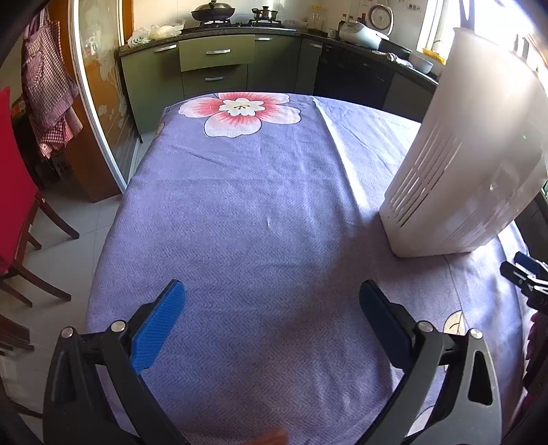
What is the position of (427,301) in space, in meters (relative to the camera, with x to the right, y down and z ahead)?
(0.114, 0.057, 0.117)

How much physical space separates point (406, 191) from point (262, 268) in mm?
107

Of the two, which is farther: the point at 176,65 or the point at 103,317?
the point at 176,65

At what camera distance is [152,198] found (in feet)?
0.495

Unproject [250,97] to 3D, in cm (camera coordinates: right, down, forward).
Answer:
(-3.2, -19.1, 27.6)

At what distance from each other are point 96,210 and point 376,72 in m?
1.720

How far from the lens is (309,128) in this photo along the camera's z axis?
229mm

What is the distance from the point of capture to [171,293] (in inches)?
3.73

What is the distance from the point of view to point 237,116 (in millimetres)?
235

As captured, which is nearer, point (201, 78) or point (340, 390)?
point (340, 390)

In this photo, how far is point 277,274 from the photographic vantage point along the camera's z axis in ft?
0.408

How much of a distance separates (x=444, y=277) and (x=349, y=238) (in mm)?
96

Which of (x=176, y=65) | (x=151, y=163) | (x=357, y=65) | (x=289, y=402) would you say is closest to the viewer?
(x=289, y=402)

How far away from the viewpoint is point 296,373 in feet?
0.298

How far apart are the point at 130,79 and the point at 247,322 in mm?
1572

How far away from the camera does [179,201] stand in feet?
0.496

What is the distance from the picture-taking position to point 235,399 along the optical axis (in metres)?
0.080
